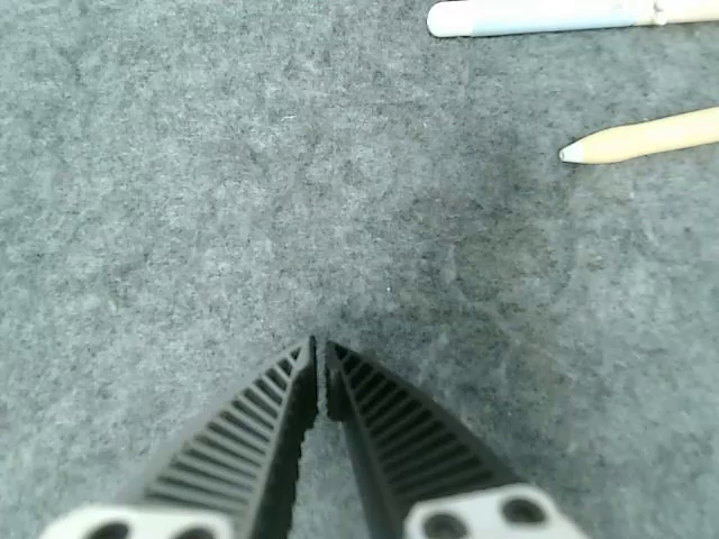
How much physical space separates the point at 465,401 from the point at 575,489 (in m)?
0.037

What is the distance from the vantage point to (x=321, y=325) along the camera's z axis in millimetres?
141

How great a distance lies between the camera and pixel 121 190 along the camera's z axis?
14.2 centimetres

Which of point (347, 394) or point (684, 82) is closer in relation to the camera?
point (347, 394)

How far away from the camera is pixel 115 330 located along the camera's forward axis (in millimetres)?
141

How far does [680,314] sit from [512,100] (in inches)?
2.95

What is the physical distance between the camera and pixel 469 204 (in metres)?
0.141

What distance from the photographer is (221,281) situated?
14.1cm

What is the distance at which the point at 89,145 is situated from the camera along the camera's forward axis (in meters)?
0.145

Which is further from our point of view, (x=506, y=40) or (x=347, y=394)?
(x=506, y=40)

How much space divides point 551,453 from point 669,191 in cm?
7.8

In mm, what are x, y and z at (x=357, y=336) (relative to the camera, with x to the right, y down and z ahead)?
(3, 20, 141)

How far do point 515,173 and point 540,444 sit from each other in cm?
7.3

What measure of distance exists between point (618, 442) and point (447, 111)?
0.332 feet

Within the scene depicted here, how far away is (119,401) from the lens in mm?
140

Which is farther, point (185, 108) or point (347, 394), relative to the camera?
point (185, 108)

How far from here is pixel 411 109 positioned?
143mm

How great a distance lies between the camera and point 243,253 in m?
0.142

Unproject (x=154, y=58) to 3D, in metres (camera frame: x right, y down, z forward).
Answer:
(-0.055, -0.059, 0.146)

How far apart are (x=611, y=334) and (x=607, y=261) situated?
0.020 metres

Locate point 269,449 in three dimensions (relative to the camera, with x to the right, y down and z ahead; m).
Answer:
(-0.014, 0.033, 0.090)
